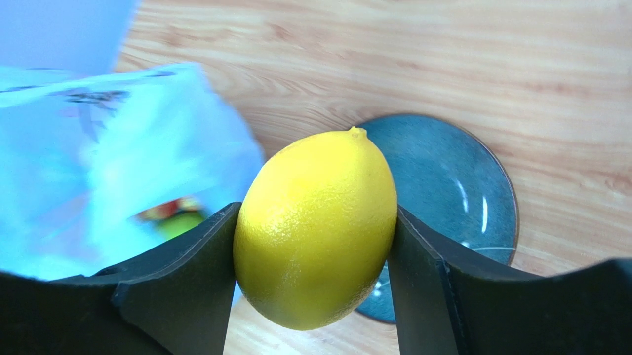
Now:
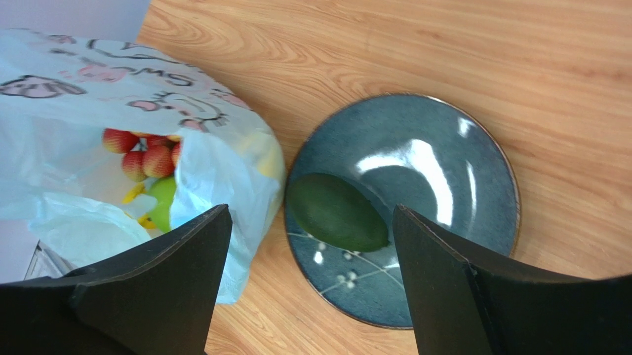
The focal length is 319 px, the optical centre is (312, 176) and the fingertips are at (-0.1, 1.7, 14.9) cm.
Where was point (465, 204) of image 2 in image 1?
[466, 200]
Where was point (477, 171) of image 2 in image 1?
[473, 172]
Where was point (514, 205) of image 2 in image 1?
[510, 195]
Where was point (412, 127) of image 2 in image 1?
[410, 142]
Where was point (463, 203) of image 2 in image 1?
[464, 200]
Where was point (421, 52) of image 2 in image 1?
[404, 79]
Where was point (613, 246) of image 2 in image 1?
[586, 218]
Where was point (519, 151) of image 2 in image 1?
[500, 152]
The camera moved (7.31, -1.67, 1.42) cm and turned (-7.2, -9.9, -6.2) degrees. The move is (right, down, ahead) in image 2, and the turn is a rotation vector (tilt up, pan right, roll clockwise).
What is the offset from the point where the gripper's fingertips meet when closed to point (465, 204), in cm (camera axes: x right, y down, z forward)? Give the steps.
Same point in image 1: (466, 200)
Lens distortion: small
With the camera's turn undone = (466, 200) rotated by (7.2, 9.9, 6.2) degrees = (538, 182)
Shift in x = 538 - 465 = 73 px
Pixels from centre = 538 - 312 = 226 px
Depth = (focal length * move right - pixels from centre * move ahead) / shift = (319 * 7.31 - 226 * 1.42) / 73 = (2331.89 - 320.92) / 73 = 2010.97 / 73 = 27.5 cm
Right of the camera: about 13.4 cm
Down from the camera: about 2.5 cm
Offset = (right, down, depth) - fingertips = (13.4, 2.5, 27.5) - (-0.1, 1.7, 14.9) = (13.5, 0.8, 12.6) cm
Between the fingers? no
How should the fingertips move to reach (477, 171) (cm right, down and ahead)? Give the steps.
Same point in image 1: (473, 172)
Lens distortion: small
With the camera's turn undone = (473, 172) rotated by (7.2, 9.9, 6.2) degrees = (553, 152)
Shift in x = 553 - 477 = 76 px
Pixels from centre = 553 - 312 = 241 px
Depth = (focal length * move right - pixels from centre * move ahead) / shift = (319 * 7.31 - 241 * 1.42) / 76 = (2331.89 - 342.22) / 76 = 1989.67 / 76 = 26.2 cm
Right of the camera = (x - centre x) * depth / focal length = (477 - 312) * 26.2 / 319 = 13.6 cm
Down from the camera = (y - centre y) * depth / focal length = (171 - 176) * 26.2 / 319 = -0.4 cm
Offset = (right, down, depth) - fingertips = (13.6, -0.4, 26.2) - (-0.1, 1.7, 14.9) = (13.7, -2.1, 11.3) cm
Between the fingers? no
